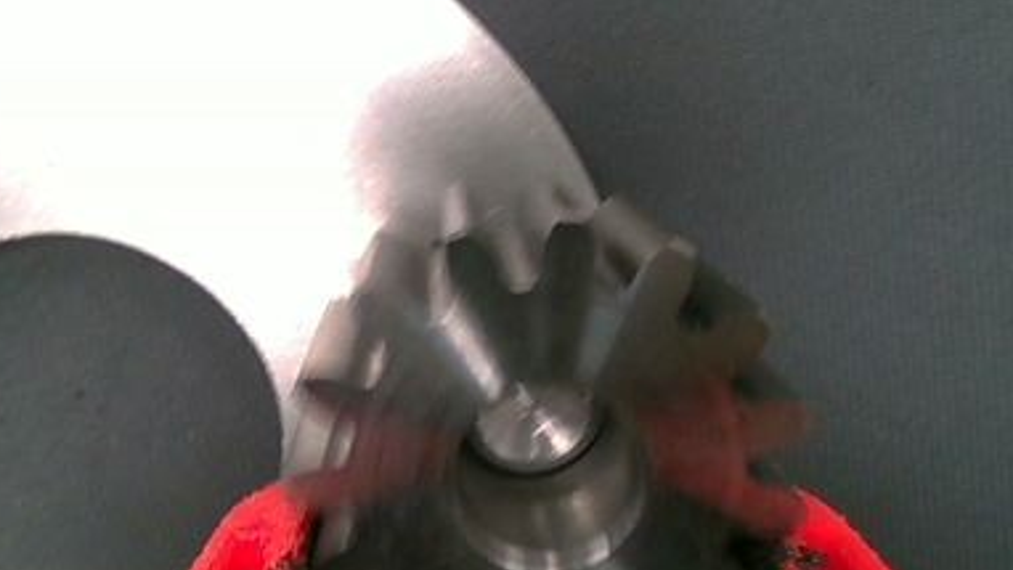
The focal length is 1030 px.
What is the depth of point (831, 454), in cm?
13.3
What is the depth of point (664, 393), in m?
0.079
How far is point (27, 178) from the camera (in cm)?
11.3
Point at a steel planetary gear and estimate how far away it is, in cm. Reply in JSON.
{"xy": [534, 383], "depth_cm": 8.0}
